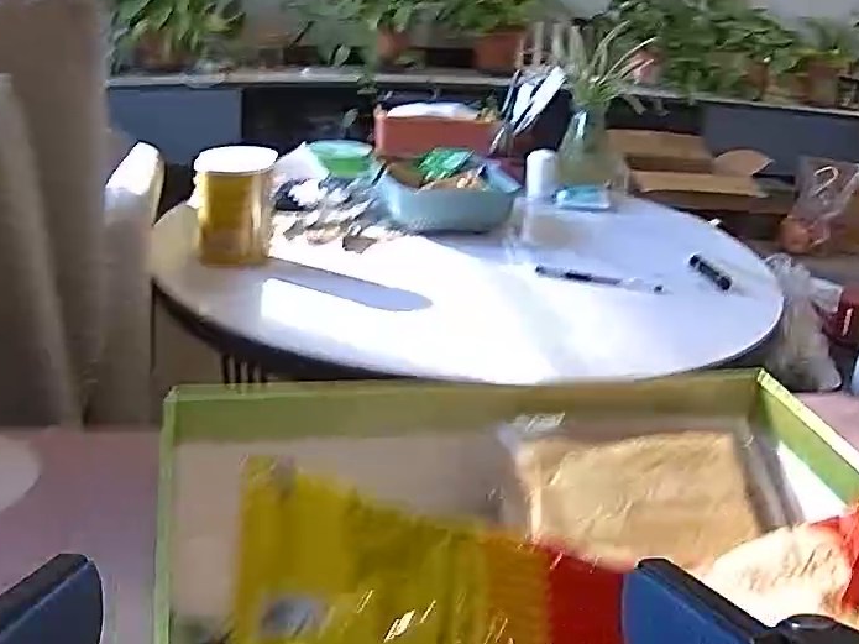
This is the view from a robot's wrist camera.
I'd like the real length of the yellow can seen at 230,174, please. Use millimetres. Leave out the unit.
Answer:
131
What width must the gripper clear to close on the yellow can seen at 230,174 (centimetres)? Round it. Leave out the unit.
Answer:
8
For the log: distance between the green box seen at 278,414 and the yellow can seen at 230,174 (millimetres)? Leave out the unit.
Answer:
639
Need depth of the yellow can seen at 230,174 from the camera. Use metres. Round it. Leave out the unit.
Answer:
0.97
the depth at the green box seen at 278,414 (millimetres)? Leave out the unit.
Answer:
381
